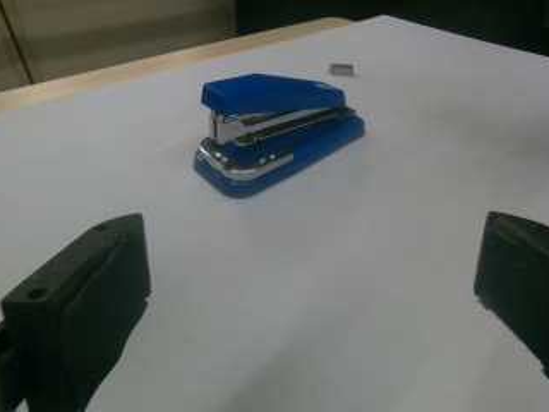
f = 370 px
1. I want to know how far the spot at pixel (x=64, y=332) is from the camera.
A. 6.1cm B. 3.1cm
A. 6.1cm
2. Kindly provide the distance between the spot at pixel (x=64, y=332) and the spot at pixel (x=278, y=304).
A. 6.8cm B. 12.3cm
B. 12.3cm
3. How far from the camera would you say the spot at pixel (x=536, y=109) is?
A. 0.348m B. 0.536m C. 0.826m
A. 0.348m
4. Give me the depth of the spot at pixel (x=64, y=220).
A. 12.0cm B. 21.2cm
B. 21.2cm
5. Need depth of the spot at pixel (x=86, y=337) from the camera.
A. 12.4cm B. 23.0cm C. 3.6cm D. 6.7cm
D. 6.7cm
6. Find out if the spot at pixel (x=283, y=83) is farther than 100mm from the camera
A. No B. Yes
B. Yes
